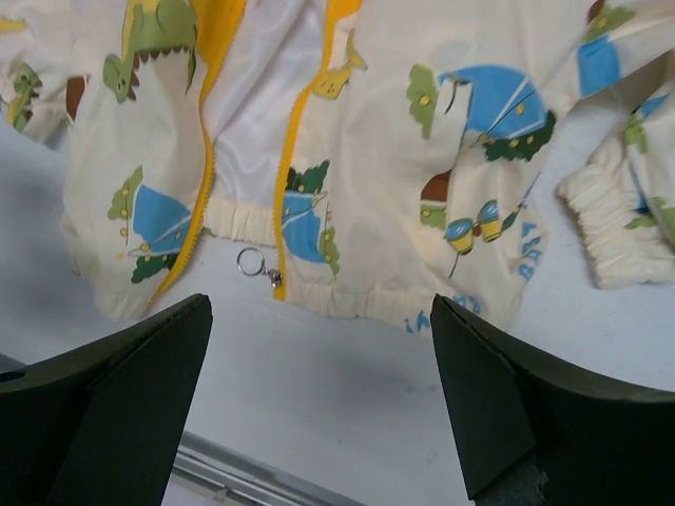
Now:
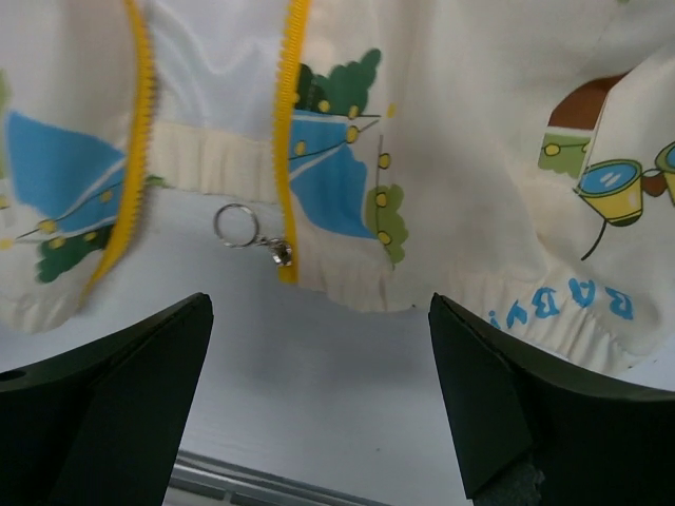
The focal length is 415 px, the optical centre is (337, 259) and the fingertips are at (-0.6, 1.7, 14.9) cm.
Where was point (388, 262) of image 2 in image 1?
[332, 275]
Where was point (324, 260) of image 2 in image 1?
[299, 278]
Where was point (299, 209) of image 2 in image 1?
[285, 247]
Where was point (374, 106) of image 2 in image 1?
[325, 188]
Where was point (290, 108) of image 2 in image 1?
[283, 189]
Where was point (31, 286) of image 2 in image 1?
[126, 284]
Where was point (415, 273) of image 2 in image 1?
[349, 284]
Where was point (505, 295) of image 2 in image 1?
[413, 306]
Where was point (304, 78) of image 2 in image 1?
[291, 174]
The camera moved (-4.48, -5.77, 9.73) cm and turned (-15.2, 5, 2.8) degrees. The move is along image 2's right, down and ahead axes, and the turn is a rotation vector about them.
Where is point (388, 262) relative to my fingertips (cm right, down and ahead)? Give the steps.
Match in image 1: (332, 275)
Lens distortion: small
Corrected for the turn = (332, 275) rotated by (15.2, -5, -2.8) degrees = (293, 164)
Parallax in y = 164 − 262 = -98 px
Pixels from centre = 164 − 259 = -95 px
Depth = (focal length × move down − pixels from centre × move ahead) / parallax = (415 × (-5.77) − (-95) × 9.73) / (-98) = (-2394.55 − (-924.35)) / (-98) = -1470.2 / (-98) = 15.0 cm
Right of the camera = (x − centre x) × depth / focal length = (388 − 337) × 15.0 / 415 = 1.8 cm
Down from the camera = (y − centre y) × depth / focal length = (262 − 259) × 15.0 / 415 = 0.1 cm
From the fingertips = (right, down, depth) − fingertips = (1.8, 0.1, 15.0) − (-0.6, 1.7, 14.9) = (2.4, -1.6, 0.1) cm
Between the fingers? maybe
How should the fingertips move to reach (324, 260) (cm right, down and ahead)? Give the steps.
Match in image 1: (299, 278)
Lens distortion: small
Corrected for the turn = (299, 278) rotated by (15.2, -5, -2.8) degrees = (259, 169)
Parallax in y = 169 − 260 = -91 px
Pixels from centre = 169 − 259 = -90 px
Depth = (focal length × move down − pixels from centre × move ahead) / parallax = (415 × (-5.77) − (-90) × 9.73) / (-91) = (-2394.55 − (-875.7)) / (-91) = -1518.85 / (-91) = 16.7 cm
Right of the camera = (x − centre x) × depth / focal length = (324 − 337) × 16.7 / 415 = -0.5 cm
Down from the camera = (y − centre y) × depth / focal length = (260 − 259) × 16.7 / 415 = 0.0 cm
From the fingertips = (right, down, depth) − fingertips = (-0.5, 0.0, 16.7) − (-0.6, 1.7, 14.9) = (0.1, -1.7, 1.8) cm
Between the fingers? no
